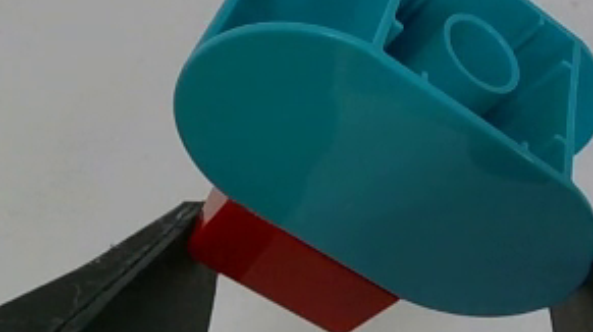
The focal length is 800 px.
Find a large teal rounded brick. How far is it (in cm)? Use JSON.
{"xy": [394, 143], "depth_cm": 10.1}
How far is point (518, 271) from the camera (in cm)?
11.4
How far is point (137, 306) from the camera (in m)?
0.11
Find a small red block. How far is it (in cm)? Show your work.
Position in the image: (286, 269)
Opposite edges: (198, 219), (367, 320)
Span in pixels = √((367 − 198)² + (320 − 219)²) = 197 px
Actual span ≈ 3.3 cm
Depth = focal length × actual span / span in pixels = 800 × 3.3 / 197 = 13.4 cm
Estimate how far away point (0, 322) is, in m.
0.09
